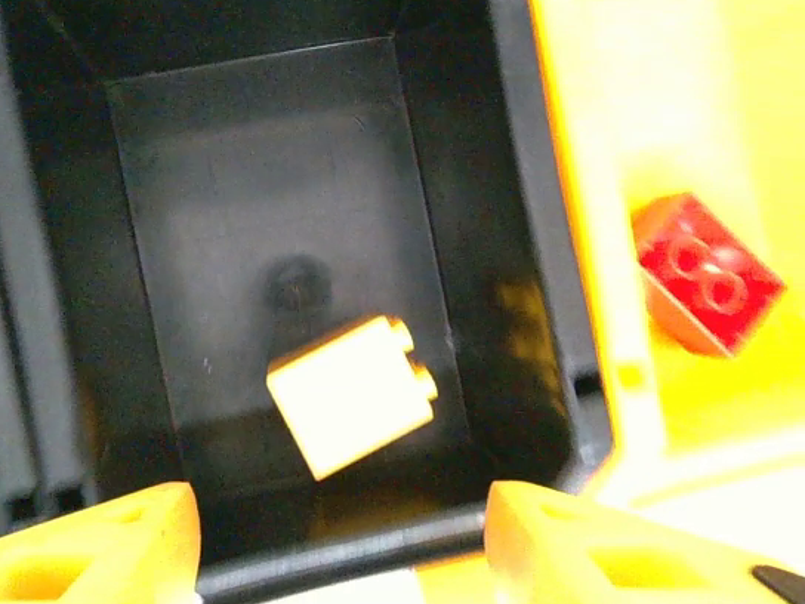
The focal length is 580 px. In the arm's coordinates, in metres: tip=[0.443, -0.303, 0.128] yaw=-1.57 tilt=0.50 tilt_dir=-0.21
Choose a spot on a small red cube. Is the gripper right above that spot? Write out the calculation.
Small red cube: at (711, 289)
Going straight down, the gripper lands at: (312, 430)
Gap right in the picture ~ 0.133 m
Gap up in the picture ~ 0.040 m
Picture right, in the arm's axes = (cos(yaw), sin(yaw)) = (cos(-1.57), sin(-1.57)) = (0.001, -1.000)
Picture up, in the arm's axes = (-sin(yaw), cos(yaw)) = (1.000, 0.001)
Move = gap right * picture right + gap up * picture up = 0.133 * (0.001, -1.000) + 0.040 * (1.000, 0.001) = (0.040, -0.133) m
Goal = tip + move = (0.443, -0.303) + (0.040, -0.133) = (0.483, -0.436) m
Length of the move = sqrt(0.040**2 + (-0.133)**2) = 0.139 m
Lined up (within 0.02 m)? 0.139 >= 0.02, so no
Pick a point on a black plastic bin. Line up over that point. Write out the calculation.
Black plastic bin: at (287, 138)
Going straight down, the gripper lands at: (312, 430)
Gap right in the picture ~ -0.005 m
Gap up in the picture ~ 0.093 m
Picture right, in the arm's axes = (cos(yaw), sin(yaw)) = (cos(-1.57), sin(-1.57)) = (0.001, -1.000)
Picture up, in the arm's axes = (-sin(yaw), cos(yaw)) = (1.000, 0.001)
Move = gap right * picture right + gap up * picture up = -0.005 * (0.001, -1.000) + 0.093 * (1.000, 0.001) = (0.093, 0.005) m
Goal = tip + move = (0.443, -0.303) + (0.093, 0.005) = (0.536, -0.298) m
Length of the move = sqrt(0.093**2 + 0.005**2) = 0.093 m
Lined up before moving (within 0.02 m)? 0.093 >= 0.02, so no
